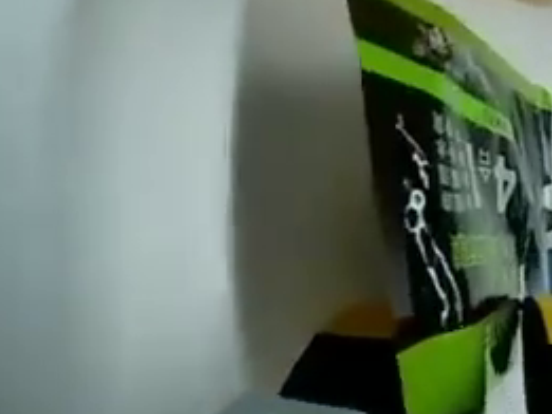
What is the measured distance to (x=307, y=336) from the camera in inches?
5.10

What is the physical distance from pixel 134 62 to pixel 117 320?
6.9cm

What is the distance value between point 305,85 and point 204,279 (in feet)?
0.21

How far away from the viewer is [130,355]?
11.8cm

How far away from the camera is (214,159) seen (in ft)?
0.41

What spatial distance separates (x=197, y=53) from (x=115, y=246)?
58 millimetres

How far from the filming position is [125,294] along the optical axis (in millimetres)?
118

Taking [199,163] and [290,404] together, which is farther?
[199,163]

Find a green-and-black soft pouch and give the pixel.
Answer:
[462,155]

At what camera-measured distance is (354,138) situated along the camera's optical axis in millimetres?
135

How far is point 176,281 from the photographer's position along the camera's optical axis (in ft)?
0.40

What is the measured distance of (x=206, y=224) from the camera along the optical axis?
12.4cm

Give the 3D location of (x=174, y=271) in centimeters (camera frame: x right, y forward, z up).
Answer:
(-2.9, 12.2, -1.8)

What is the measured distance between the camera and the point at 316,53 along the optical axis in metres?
0.13

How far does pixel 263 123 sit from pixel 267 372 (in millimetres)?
71

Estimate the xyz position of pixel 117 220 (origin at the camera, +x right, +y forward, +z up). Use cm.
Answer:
(-4.4, 11.8, -0.6)

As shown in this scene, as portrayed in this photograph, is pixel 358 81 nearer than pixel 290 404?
No

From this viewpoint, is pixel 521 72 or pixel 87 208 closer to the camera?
pixel 87 208
